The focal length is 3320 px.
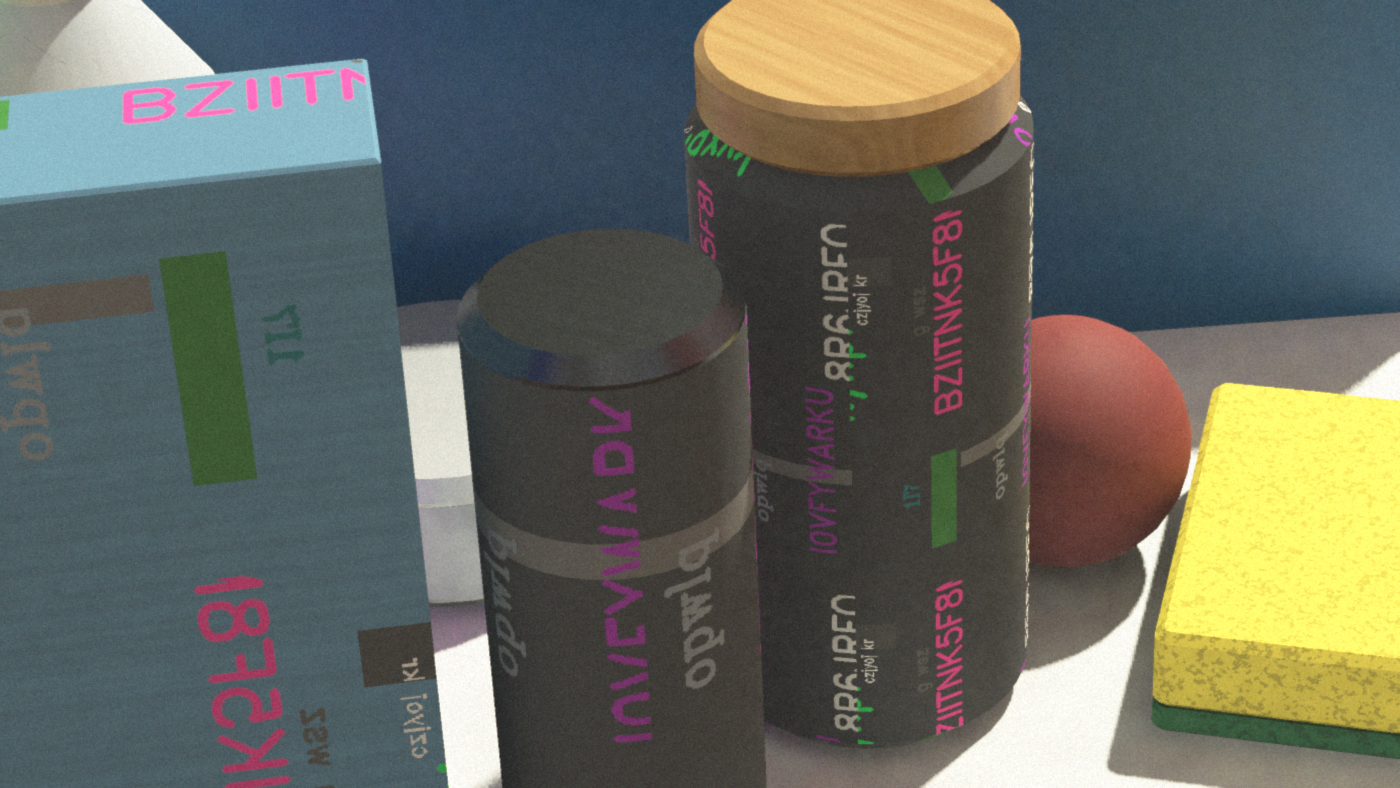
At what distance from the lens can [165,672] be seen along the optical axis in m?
0.609

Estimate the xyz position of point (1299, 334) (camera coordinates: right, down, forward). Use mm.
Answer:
(151, -15, 835)

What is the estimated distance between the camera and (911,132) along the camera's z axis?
0.621 m

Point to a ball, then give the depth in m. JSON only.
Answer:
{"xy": [1100, 441], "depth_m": 0.719}

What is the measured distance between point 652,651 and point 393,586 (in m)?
0.050

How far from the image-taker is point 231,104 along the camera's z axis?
57.9cm

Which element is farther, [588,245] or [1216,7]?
[1216,7]

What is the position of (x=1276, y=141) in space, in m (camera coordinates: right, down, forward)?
(0.141, -0.062, 0.812)

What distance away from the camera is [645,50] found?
0.788m

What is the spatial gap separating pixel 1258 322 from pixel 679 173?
0.154 meters

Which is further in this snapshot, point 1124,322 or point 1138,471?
point 1124,322

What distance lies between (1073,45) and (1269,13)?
0.047 m

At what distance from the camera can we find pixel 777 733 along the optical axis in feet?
2.325

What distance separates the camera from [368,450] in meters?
0.590

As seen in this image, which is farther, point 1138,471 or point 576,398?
point 1138,471

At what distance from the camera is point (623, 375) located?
58.6 centimetres

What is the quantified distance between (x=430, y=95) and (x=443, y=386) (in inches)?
2.90

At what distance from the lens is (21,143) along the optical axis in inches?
22.44
